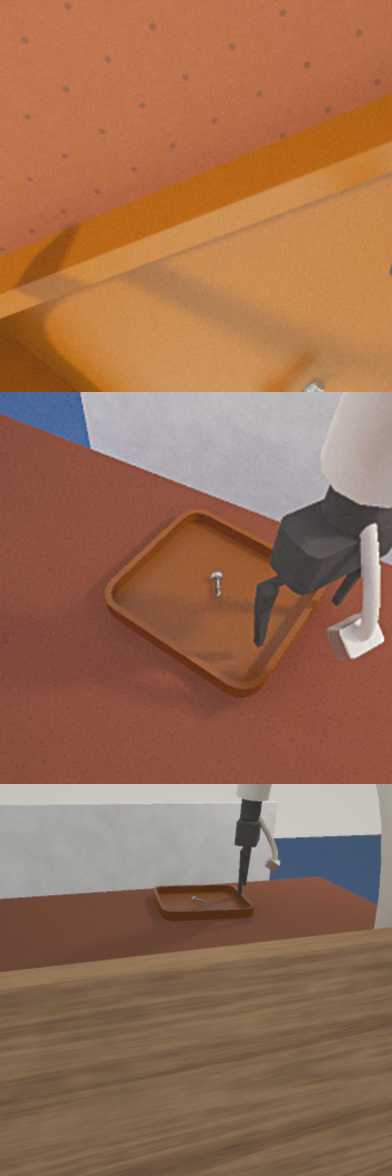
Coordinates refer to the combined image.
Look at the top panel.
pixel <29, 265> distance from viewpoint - 115 millimeters
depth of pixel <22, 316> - 143 millimeters
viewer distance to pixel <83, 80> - 98 millimeters
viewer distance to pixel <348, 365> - 158 millimeters
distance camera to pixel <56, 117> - 104 millimeters
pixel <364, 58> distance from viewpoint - 93 millimeters
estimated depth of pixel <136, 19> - 90 millimeters
